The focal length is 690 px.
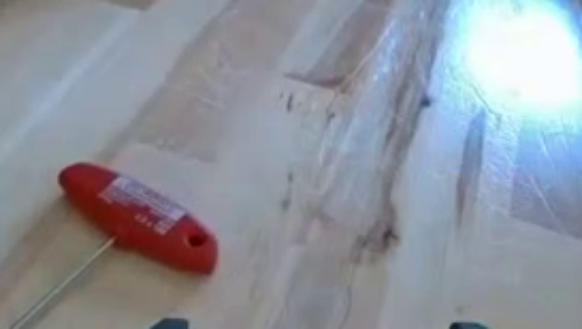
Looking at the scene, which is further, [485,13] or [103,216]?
[485,13]

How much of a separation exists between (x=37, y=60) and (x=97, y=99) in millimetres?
46

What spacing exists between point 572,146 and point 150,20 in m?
0.242

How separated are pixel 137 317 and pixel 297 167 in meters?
0.111

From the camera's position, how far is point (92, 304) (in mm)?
250

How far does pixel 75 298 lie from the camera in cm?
25.1

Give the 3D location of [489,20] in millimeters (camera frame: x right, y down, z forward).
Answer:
(125, -90, 462)

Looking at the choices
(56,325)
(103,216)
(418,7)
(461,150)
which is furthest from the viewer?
(418,7)

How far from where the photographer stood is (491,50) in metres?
0.434

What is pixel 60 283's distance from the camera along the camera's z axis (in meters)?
0.256

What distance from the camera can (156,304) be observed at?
0.255m

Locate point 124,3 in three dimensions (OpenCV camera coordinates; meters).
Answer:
(-0.101, -0.096, 0.419)

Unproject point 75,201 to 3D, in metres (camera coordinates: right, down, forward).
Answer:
(-0.089, 0.015, 0.278)

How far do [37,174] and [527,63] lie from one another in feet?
0.951

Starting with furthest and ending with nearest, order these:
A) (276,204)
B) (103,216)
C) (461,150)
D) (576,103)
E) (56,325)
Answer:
(576,103)
(461,150)
(276,204)
(103,216)
(56,325)

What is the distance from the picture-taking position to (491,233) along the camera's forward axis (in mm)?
310

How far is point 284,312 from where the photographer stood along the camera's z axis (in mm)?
261

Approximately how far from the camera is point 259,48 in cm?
39.9

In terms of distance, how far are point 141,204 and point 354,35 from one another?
0.204 m

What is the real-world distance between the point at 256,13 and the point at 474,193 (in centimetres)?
17.8

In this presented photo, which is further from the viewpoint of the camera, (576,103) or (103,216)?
(576,103)

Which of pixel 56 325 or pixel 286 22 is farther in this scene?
pixel 286 22

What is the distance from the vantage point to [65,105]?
337 millimetres
